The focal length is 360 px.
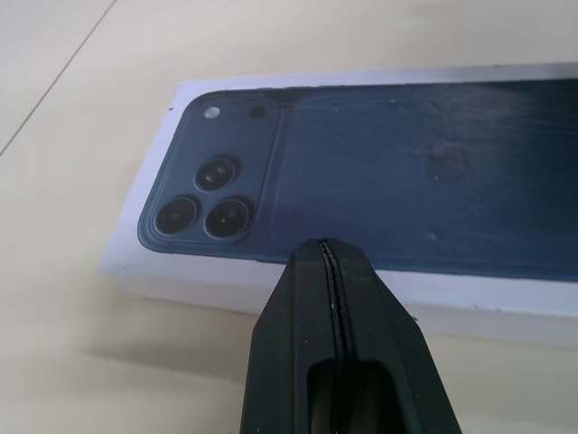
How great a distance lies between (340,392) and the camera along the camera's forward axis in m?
0.060

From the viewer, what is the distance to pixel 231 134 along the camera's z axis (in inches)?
5.14

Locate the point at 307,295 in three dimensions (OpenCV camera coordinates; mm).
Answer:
(4, 15, 69)

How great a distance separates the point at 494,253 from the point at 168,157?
10.9cm

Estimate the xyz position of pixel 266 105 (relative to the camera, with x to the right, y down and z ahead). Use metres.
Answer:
(-0.008, -0.043, 0.135)

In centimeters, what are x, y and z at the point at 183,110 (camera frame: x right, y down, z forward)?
(-4.2, -4.3, 14.1)

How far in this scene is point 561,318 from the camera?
0.269 ft

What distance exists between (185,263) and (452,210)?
0.079 m

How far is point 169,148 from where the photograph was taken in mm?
132

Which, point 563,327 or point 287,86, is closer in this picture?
point 563,327

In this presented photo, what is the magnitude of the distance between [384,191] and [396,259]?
0.023 m

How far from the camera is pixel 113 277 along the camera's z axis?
0.114 meters

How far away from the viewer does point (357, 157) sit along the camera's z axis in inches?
4.56

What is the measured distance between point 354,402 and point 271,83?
0.385ft

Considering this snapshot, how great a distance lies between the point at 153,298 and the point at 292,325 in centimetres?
7.8

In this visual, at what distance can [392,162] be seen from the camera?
4.42 inches

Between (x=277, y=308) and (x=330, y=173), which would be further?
(x=330, y=173)

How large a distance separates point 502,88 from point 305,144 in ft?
0.227

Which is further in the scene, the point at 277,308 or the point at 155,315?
the point at 155,315

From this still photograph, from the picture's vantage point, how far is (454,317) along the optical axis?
0.091 m

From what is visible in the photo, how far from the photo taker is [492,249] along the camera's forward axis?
0.297 feet
